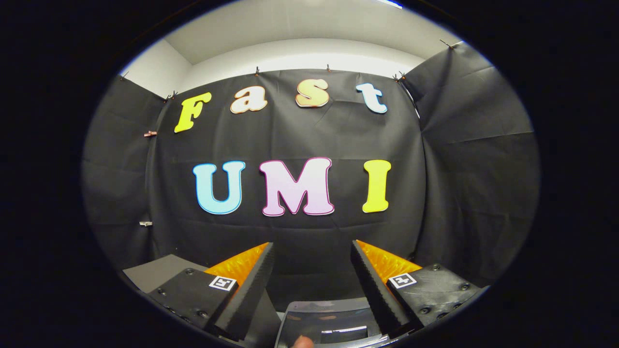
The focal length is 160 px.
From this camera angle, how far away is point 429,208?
727 millimetres

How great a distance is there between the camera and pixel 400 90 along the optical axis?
819 millimetres

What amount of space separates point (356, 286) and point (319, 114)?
117.7 centimetres

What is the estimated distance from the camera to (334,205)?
77.2 centimetres

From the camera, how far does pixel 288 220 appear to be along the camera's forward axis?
0.765m

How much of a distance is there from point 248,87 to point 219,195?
0.763 meters

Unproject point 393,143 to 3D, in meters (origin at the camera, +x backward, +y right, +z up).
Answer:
(-0.786, 0.454, 0.242)

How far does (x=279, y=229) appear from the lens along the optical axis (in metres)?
0.757

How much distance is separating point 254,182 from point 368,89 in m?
0.951

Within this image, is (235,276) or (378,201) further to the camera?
(378,201)

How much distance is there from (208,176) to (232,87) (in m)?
0.668

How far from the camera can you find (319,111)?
797 millimetres

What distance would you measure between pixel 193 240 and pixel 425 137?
160.3cm

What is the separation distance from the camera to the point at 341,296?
2.358 ft

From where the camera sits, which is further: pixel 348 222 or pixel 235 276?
pixel 348 222

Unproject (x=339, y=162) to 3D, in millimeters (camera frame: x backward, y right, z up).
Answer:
(-780, 133, 107)

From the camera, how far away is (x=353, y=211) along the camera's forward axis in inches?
30.38

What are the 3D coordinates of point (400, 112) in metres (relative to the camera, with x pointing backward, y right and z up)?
(-0.805, 0.551, 0.493)

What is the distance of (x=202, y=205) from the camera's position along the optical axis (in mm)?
714

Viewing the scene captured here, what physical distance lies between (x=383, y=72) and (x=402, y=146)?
73.3cm
